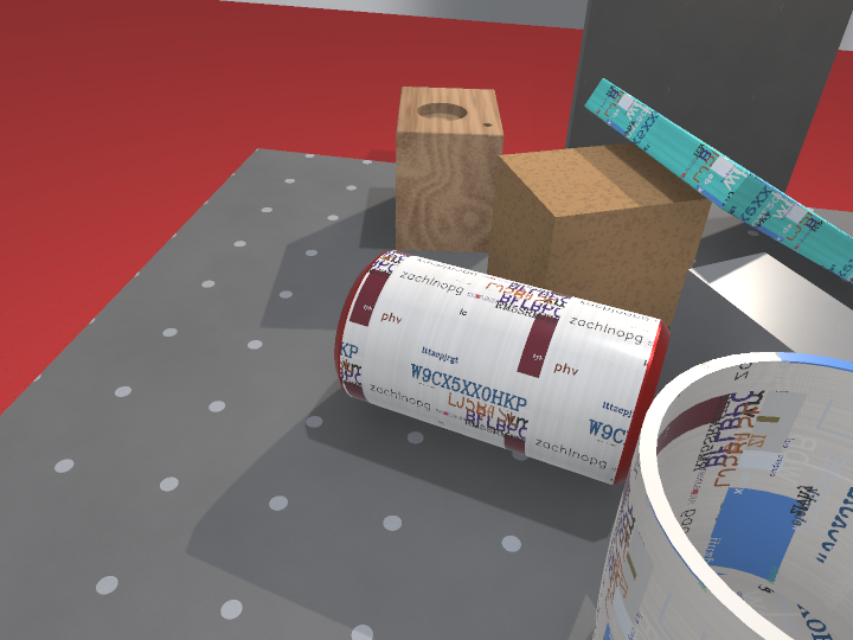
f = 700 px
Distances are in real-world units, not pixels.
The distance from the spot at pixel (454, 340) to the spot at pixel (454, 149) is 158 mm.
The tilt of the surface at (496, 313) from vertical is 71°.
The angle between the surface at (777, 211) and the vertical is 0°.
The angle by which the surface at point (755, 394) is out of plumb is 0°.
